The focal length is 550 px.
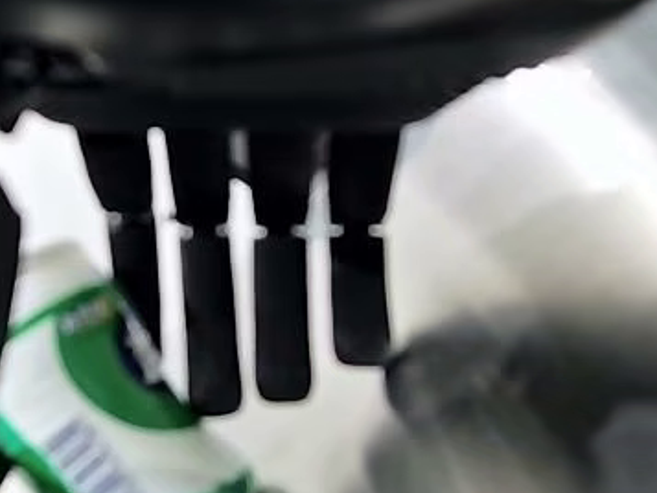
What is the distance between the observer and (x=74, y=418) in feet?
0.340

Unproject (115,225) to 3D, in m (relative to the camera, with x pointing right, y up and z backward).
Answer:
(-0.053, 0.005, -0.132)

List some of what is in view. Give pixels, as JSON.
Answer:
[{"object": "can", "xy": [111, 436]}]

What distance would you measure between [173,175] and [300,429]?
0.376 feet

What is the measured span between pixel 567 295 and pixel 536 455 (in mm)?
59

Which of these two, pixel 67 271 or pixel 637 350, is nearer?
pixel 67 271

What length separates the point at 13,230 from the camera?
0.227 feet

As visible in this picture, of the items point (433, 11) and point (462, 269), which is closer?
point (433, 11)

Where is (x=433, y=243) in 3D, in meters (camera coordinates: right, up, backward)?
(0.040, 0.001, -0.220)

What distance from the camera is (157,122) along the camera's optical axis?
0.076m

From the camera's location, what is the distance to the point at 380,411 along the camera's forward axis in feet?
0.668

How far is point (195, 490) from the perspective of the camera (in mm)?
110

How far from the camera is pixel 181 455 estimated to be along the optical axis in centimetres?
11.2

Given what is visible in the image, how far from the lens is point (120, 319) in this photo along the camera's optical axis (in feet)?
0.389

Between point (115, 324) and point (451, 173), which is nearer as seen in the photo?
point (115, 324)

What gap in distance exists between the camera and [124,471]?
10.5 cm

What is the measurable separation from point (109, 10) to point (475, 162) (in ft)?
0.636
